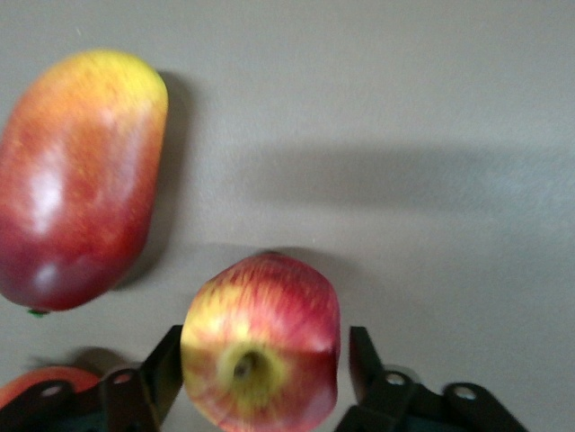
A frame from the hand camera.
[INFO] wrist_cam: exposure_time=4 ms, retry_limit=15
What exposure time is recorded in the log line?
The recorded exposure time is 4 ms.
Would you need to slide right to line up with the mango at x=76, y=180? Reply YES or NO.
NO.
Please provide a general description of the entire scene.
The photo shows a plain grey surface with a red and yellow mango at the upper left and a red and yellow apple near the bottom centre. Part of a rounded orange-red object is visible at the lower left, and dark gripper fingers appear along the bottom edge. Soft shadows fall across the surface.
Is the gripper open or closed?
Open, with its fingers apart.
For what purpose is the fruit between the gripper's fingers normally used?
It is normally eaten as food.
